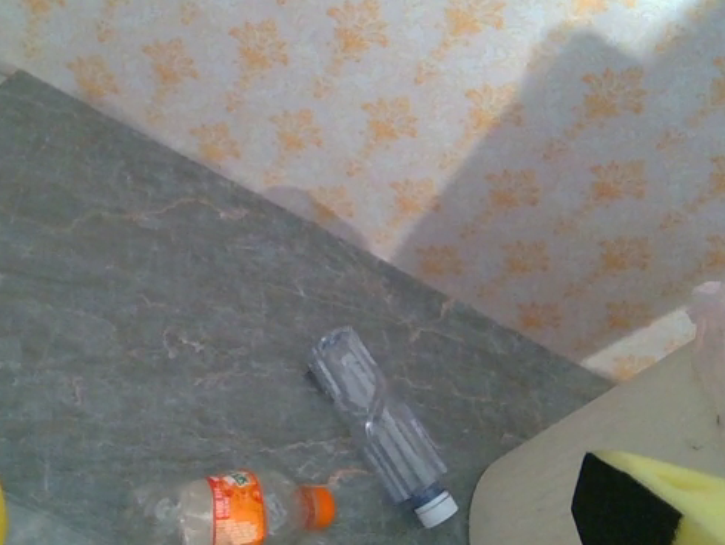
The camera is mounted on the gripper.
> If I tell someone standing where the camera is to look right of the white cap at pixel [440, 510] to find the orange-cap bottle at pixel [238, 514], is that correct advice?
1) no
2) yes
1
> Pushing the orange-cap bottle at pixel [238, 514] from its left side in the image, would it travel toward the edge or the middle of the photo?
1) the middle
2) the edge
1
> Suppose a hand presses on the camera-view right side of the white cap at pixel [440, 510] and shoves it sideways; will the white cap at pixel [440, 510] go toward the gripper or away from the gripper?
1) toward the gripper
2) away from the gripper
1
